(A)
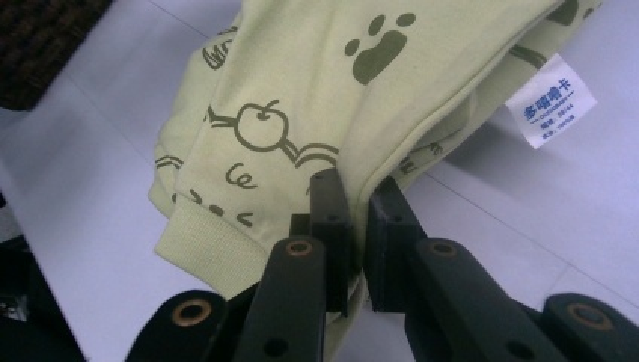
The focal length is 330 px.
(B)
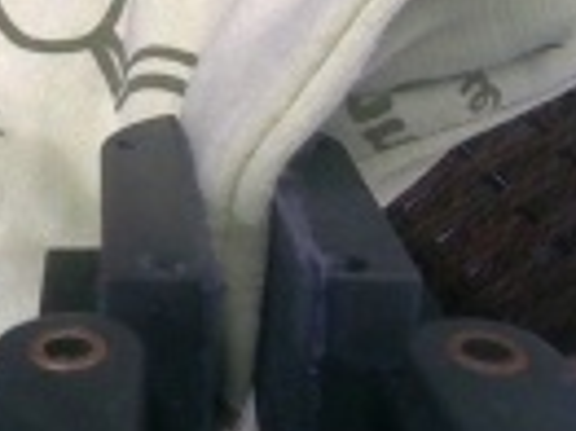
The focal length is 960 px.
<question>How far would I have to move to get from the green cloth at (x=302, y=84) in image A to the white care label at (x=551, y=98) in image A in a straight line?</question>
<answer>The green cloth at (x=302, y=84) in image A and the white care label at (x=551, y=98) in image A are 11.0 cm apart.</answer>
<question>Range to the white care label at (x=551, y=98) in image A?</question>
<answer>The white care label at (x=551, y=98) in image A lies at roughly 14.1 cm from the camera.</answer>
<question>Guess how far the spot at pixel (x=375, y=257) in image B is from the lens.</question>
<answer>Seen from the camera, the spot at pixel (x=375, y=257) in image B lies at a depth of 8.2 cm.</answer>
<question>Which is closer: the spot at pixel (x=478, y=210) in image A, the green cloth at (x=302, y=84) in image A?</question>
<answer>Comparing the spot at pixel (x=478, y=210) in image A with the green cloth at (x=302, y=84) in image A, the nearer to the camera is the green cloth at (x=302, y=84) in image A.</answer>
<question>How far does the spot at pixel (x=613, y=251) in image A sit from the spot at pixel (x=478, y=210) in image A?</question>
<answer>distance from the spot at pixel (x=478, y=210) in image A to the spot at pixel (x=613, y=251) in image A is roughly 4.7 cm</answer>
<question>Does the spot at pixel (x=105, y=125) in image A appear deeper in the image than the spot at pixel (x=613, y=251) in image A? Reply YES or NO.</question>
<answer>YES.</answer>
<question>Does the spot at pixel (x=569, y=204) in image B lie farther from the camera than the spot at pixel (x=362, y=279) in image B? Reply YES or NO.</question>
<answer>YES.</answer>
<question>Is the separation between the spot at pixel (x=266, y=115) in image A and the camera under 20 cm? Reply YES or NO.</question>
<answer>YES.</answer>
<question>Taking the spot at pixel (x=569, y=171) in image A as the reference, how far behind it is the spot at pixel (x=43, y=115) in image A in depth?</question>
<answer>The camera's distance to the spot at pixel (x=43, y=115) in image A is greater than its distance to the spot at pixel (x=569, y=171) in image A by 14.3 cm.</answer>
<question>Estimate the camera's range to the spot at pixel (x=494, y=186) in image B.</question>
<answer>In camera coordinates, the spot at pixel (x=494, y=186) in image B has a depth of 26.5 cm.</answer>
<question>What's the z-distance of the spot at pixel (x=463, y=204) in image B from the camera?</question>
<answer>The estimated depth of the spot at pixel (x=463, y=204) in image B from the camera is 26.5 cm.</answer>
